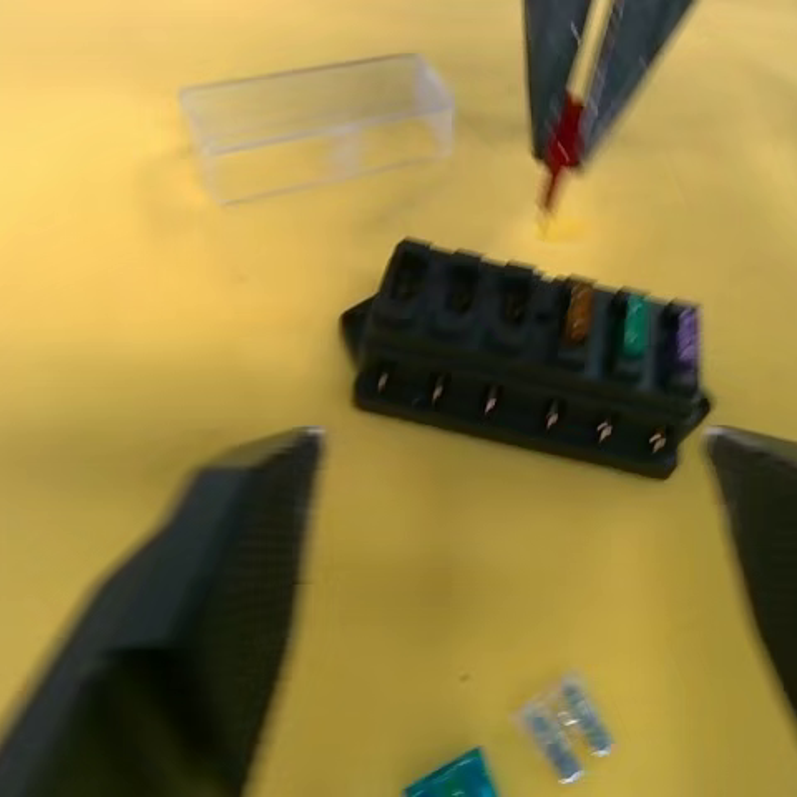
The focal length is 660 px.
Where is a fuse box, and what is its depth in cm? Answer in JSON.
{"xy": [528, 359], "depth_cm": 16.7}
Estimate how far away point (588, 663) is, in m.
0.150
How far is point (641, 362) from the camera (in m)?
0.168
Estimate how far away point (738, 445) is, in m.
0.094
